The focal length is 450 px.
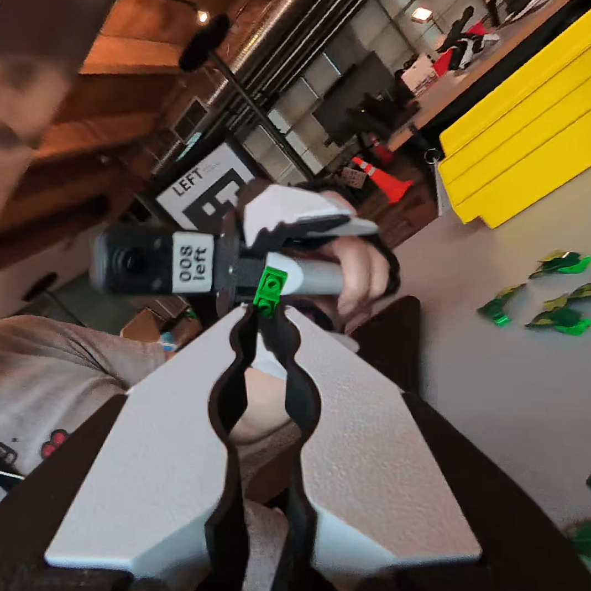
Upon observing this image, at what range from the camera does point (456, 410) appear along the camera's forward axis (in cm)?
30.9

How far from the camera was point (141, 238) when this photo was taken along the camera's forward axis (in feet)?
0.912

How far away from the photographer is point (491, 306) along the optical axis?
37.2cm

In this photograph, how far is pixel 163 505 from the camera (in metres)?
0.067

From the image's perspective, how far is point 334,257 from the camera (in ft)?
0.942

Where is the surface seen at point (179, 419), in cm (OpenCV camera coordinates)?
(-2.3, 2.5, 8.5)

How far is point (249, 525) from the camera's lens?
0.358 m

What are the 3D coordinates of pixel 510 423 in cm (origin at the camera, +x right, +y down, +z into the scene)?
(12.7, 7.9, 26.5)

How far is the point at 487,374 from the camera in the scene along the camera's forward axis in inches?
12.55

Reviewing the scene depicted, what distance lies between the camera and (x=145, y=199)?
0.788m

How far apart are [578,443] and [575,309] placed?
11.8cm

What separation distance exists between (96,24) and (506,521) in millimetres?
3519

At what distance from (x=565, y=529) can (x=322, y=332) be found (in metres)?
0.158

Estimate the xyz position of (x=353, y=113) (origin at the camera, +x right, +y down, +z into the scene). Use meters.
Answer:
(0.259, -0.824, 2.211)

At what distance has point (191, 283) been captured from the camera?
0.303 metres
